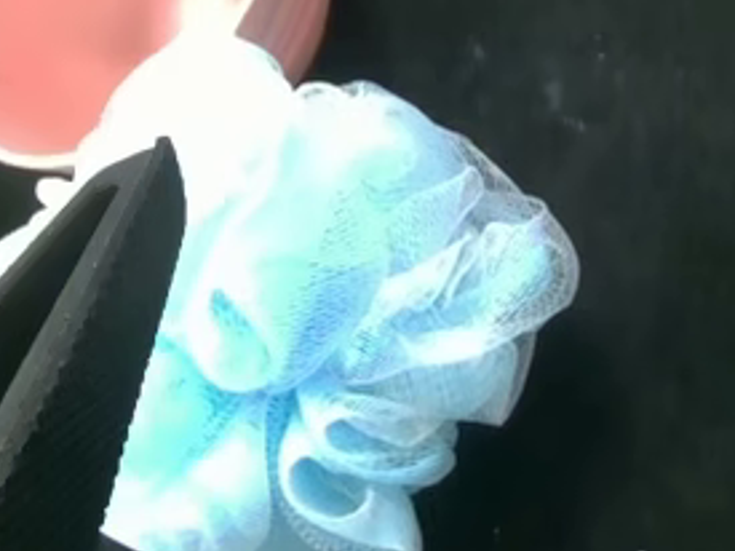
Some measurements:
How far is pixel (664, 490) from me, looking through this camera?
That's 0.228 metres.

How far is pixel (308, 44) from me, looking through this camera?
That's 0.284 metres.

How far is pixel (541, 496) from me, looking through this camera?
That's 0.244 metres.

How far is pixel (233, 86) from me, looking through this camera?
That's 0.204 metres.

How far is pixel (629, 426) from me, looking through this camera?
That's 0.236 metres.

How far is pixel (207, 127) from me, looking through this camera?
That's 0.202 metres.

